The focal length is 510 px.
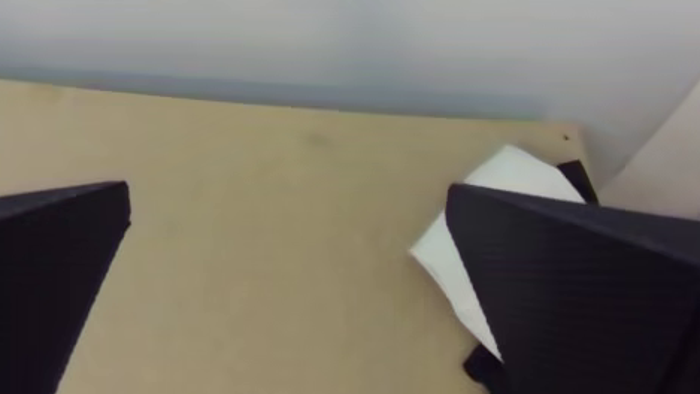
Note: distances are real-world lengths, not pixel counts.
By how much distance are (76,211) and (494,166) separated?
1.461ft

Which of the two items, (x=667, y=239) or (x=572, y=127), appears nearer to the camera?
(x=667, y=239)

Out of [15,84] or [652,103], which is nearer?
[15,84]

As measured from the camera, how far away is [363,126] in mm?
540

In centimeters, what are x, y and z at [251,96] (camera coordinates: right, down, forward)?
(-12.0, -12.1, 60.8)

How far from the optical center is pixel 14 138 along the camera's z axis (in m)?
0.459

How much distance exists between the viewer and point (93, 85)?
1.876 ft

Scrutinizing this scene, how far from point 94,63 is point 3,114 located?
0.422ft

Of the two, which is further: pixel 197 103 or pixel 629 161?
pixel 629 161

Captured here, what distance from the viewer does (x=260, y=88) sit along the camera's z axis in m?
0.598

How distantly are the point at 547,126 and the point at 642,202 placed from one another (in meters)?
0.648

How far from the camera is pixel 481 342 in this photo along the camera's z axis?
0.447 meters

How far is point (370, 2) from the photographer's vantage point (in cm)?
49.2

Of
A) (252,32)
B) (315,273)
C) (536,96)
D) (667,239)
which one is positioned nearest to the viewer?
(667,239)

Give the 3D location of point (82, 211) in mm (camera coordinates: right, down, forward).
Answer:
(-47, 5, 83)

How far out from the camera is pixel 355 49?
55.2 cm

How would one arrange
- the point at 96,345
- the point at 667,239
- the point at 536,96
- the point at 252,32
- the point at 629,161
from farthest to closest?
the point at 629,161 → the point at 536,96 → the point at 252,32 → the point at 96,345 → the point at 667,239

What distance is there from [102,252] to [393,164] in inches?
17.44

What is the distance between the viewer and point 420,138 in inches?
21.42

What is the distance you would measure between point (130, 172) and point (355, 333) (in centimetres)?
26.0

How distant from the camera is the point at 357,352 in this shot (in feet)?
1.411

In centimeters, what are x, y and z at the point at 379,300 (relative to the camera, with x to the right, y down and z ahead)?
(2.7, 9.4, 45.4)

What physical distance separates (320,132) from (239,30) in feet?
0.452
